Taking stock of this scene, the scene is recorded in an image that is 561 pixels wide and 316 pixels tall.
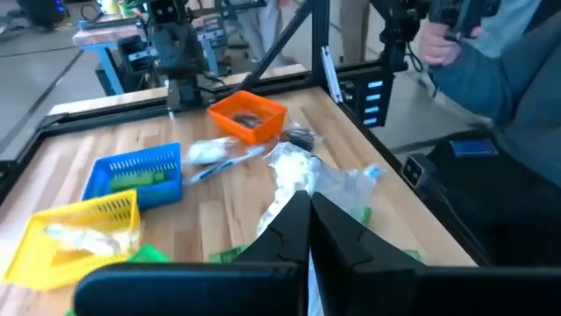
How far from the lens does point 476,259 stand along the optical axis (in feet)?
1.282

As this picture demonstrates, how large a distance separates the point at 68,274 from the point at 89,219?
95 mm

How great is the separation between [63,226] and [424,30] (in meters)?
0.916

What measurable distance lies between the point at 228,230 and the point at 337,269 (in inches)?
16.11

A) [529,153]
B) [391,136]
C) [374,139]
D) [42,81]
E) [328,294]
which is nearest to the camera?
[328,294]

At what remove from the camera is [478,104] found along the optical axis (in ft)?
2.624

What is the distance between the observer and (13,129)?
7.419ft

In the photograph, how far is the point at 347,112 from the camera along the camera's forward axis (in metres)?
0.708

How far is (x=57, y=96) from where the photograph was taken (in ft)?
8.745

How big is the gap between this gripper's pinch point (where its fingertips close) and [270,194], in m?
0.406

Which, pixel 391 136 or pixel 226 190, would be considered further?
pixel 391 136

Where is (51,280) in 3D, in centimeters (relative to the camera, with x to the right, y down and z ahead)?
(-30.9, 16.0, 37.6)

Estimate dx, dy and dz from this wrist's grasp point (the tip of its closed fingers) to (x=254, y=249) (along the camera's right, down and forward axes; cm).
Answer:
(-1.6, 0.1, -4.6)

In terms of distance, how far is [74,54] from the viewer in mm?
3568

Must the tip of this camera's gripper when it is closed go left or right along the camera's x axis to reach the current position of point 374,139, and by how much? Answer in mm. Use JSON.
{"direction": "right", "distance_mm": 191}

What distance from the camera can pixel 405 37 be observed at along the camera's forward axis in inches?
32.06

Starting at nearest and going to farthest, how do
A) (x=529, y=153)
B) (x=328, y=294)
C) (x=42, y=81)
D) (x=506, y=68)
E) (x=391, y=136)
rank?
(x=328, y=294) → (x=529, y=153) → (x=506, y=68) → (x=391, y=136) → (x=42, y=81)

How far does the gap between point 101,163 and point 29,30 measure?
18.057ft

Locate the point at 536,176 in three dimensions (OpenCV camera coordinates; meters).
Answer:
(0.591, 0.038, 0.652)

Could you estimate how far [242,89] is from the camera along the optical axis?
31.27 inches

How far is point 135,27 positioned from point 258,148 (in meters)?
1.408

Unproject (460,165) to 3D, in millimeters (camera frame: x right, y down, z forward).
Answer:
(498, 13, 788)

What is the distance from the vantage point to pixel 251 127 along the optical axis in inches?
25.58

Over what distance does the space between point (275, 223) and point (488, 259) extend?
44.4 cm

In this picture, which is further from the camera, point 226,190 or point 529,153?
point 529,153

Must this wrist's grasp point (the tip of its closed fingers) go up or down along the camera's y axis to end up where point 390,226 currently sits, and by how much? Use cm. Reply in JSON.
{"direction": "down", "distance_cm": 8.4}

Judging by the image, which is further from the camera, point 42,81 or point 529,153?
point 42,81
